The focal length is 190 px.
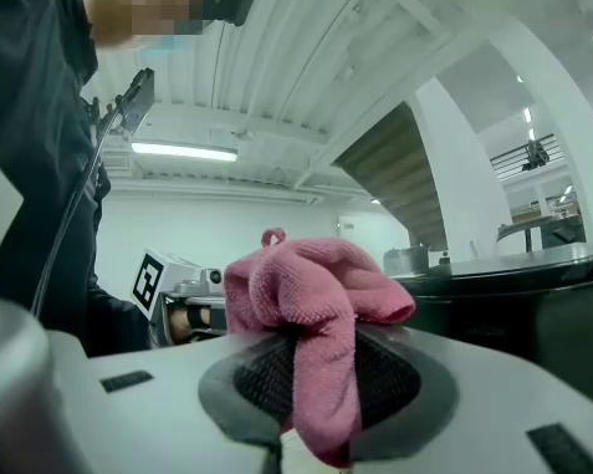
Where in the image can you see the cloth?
(312,306)

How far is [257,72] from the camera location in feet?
4.47

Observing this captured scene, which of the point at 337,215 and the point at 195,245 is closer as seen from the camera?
the point at 195,245

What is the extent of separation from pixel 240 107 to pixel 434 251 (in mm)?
2678

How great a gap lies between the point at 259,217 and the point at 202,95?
2.18 meters

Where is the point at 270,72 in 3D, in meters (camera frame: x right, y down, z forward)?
(-0.290, -1.469, 1.367)

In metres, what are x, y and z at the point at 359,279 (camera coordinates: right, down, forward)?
(0.034, 0.023, 0.096)

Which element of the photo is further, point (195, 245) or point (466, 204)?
point (195, 245)

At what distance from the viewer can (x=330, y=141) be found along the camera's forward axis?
2.08 m

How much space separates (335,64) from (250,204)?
102.56 inches

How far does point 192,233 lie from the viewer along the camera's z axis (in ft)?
9.76

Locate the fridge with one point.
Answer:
(530, 300)

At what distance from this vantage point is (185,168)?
2.83 m

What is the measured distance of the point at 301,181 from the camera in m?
2.91

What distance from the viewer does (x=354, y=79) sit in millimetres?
1393

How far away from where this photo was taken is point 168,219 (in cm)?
285.6

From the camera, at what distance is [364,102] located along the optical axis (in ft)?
4.90

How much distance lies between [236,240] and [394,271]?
257.7cm

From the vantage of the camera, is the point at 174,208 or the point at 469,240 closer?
the point at 469,240
